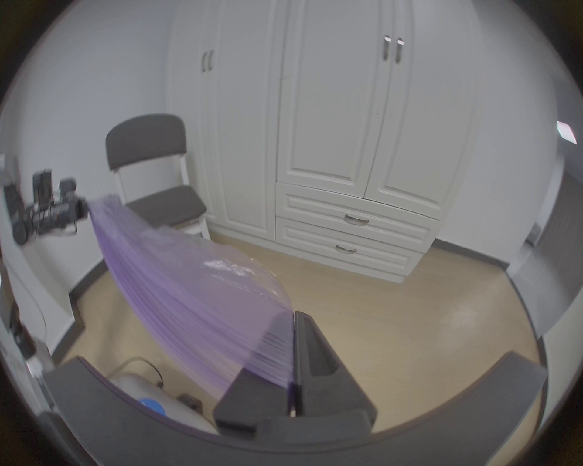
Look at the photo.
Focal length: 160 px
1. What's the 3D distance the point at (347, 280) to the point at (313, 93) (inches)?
34.9 in.
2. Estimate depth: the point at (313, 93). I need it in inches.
18.2 in.
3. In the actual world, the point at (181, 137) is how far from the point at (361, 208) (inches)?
35.2 in.
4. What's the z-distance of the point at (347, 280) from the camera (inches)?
32.5 in.
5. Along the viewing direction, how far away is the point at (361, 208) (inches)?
25.4 in.
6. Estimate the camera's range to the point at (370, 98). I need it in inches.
16.1 in.
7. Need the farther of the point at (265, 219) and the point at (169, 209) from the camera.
The point at (265, 219).
